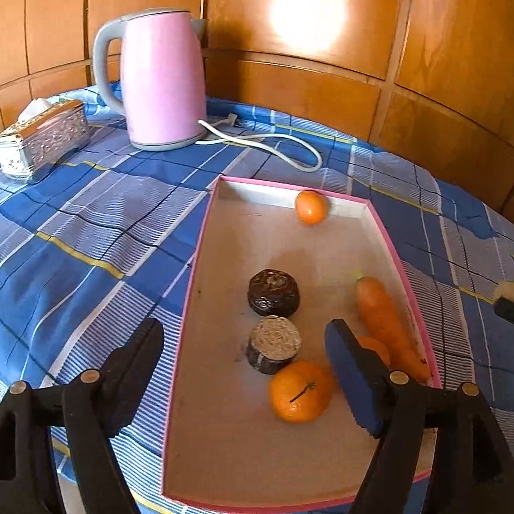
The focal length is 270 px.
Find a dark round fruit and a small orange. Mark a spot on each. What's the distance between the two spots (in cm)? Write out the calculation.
Dark round fruit: pixel (273, 292), depth ≈ 20.2 cm
Small orange: pixel (310, 205), depth ≈ 28.8 cm
Gap across the image ≈ 9.5 cm
Depth gap = 28.8 - 20.2 = 8.6 cm
Straight-line distance = sqrt(gap across the image^2 + depth gap^2) = sqrt(9.5^2 + 8.6^2) = 12.8 cm
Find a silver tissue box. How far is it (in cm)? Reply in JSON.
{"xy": [31, 146], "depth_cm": 31.9}
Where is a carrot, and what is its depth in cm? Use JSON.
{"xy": [376, 308], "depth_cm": 20.0}
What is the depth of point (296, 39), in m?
0.402
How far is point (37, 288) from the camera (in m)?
0.204
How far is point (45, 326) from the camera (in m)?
0.176
